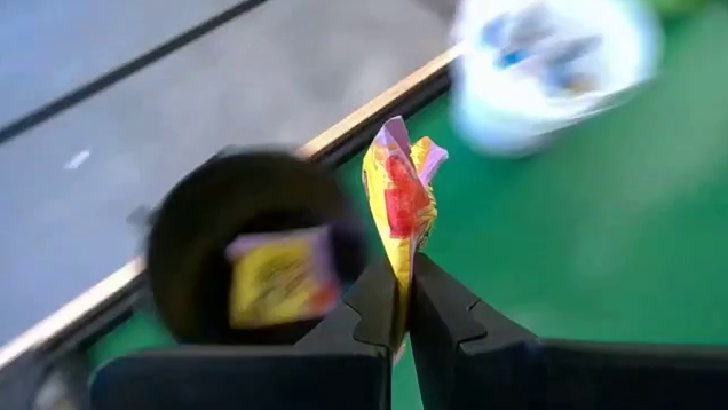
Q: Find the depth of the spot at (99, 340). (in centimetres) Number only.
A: 31.0
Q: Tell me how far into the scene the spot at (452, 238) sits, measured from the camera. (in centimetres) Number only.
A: 35.8
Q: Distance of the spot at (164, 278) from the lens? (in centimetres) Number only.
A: 24.4
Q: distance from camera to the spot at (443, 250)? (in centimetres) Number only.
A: 35.4
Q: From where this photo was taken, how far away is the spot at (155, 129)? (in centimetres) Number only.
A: 145.4
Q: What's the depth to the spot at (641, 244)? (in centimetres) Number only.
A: 35.4
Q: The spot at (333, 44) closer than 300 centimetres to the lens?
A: Yes
